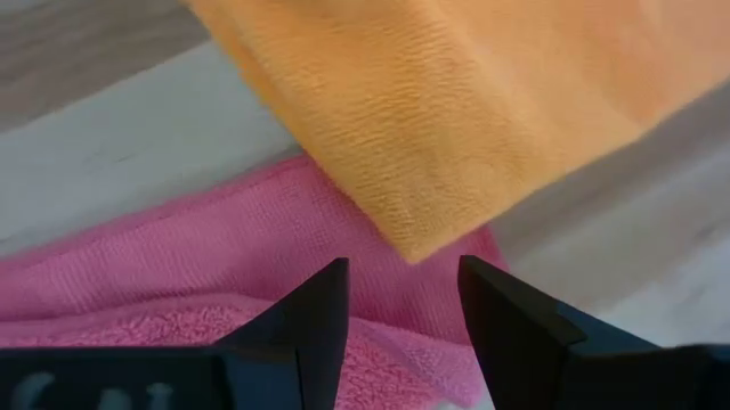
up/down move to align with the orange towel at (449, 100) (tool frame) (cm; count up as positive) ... +4.7
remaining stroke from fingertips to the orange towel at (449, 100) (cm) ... 3.2
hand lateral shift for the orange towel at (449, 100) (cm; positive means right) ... +1.7
